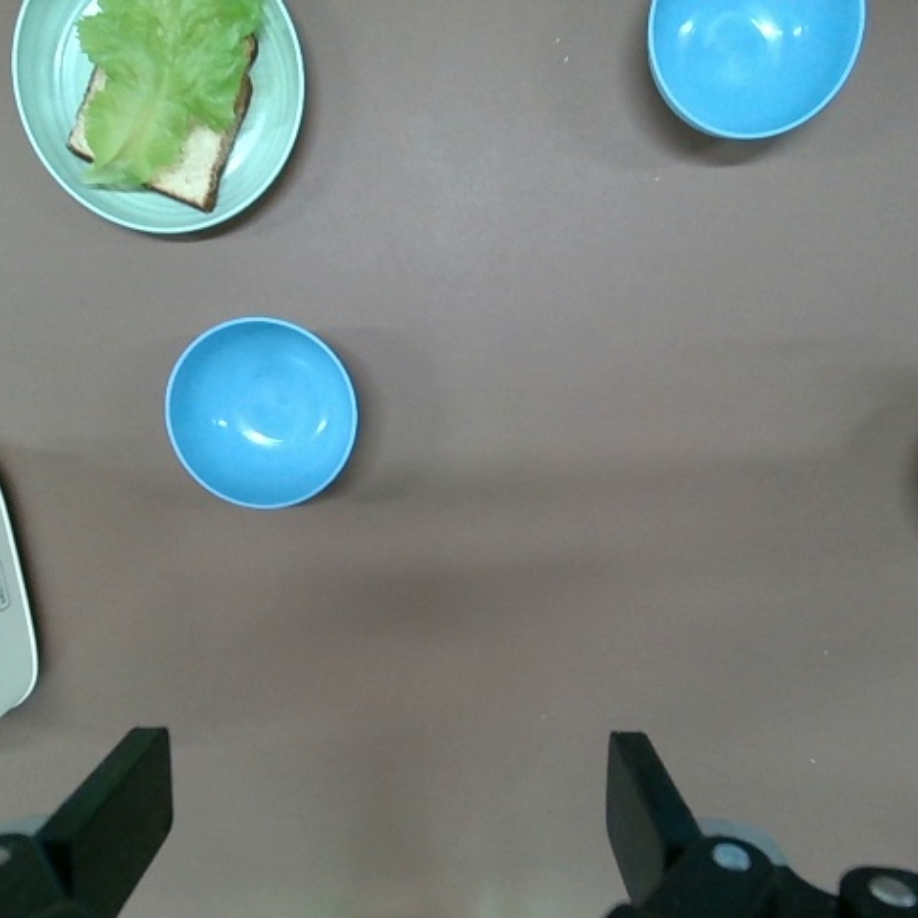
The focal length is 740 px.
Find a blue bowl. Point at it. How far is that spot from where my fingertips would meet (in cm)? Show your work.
Where the fingertips would meet: pixel (393, 747), depth ≈ 16.4 cm
Blue bowl: pixel (262, 406), depth ≈ 55.8 cm
Forward = object depth - fingertip depth = 55.8 - 16.4 = 39.4 cm
Right of the fingertips ≈ -12.3 cm
Down from the fingertips ≈ -10.8 cm
Distance = √(forward² + right² + down²) = √(39.4² + (-12.3)² + (-10.8)²) = 42.7 cm
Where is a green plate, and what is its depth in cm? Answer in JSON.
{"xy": [54, 67], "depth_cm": 51.0}
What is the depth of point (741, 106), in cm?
50.6
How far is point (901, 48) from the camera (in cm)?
51.0
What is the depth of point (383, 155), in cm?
53.2
